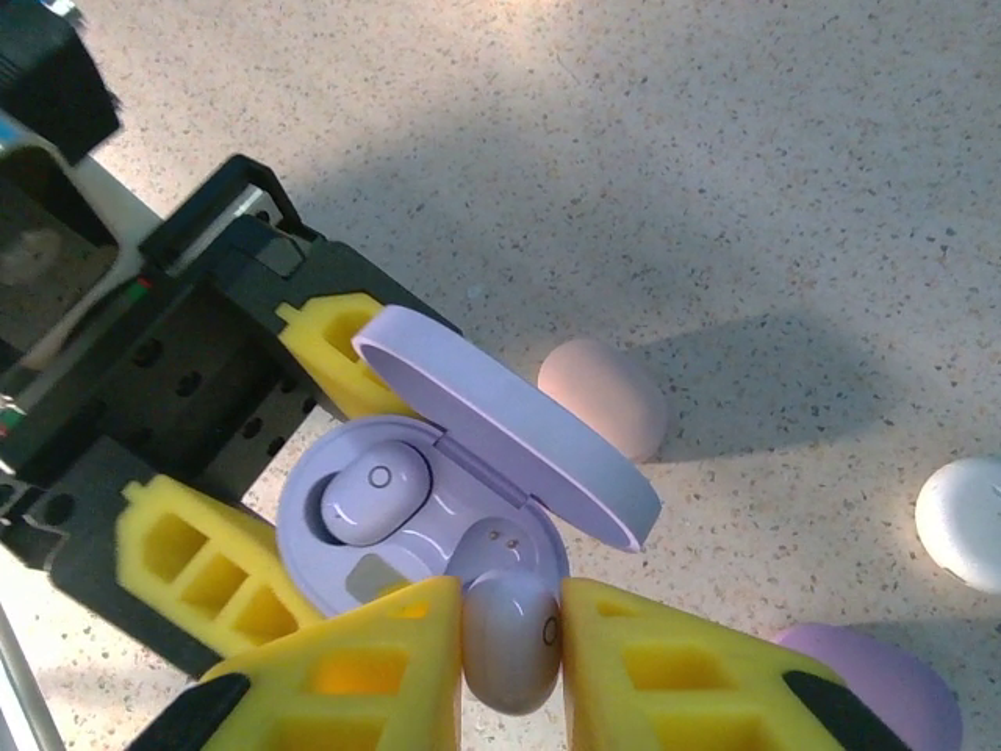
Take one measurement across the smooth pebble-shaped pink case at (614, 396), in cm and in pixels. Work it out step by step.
Real size ≈ 5.9 cm
Edges: (554, 349), (665, 436)
Size in the image = √((665 − 554)² + (436 − 349)²) = 141 px
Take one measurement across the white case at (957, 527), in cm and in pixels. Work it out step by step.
Real size ≈ 4.2 cm
Edges: (957, 460), (957, 576)
Size in the image = 576 − 460 = 116 px
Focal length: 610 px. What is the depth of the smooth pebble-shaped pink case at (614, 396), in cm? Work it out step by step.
Distance = focal length × real size / size in the image = 610 × 5.9 / 141 = 25.5 cm
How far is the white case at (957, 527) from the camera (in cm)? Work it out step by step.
Distance = focal length × real size / size in the image = 610 × 4.2 / 116 = 22.1 cm
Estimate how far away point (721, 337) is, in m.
0.277
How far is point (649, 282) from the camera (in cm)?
29.3
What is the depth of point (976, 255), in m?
0.265
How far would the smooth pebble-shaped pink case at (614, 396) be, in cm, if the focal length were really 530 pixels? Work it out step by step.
Distance = focal length × real size / size in the image = 530 × 5.9 / 141 = 22.2 cm
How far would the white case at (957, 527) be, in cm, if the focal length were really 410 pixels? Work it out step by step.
Distance = focal length × real size / size in the image = 410 × 4.2 / 116 = 14.8 cm
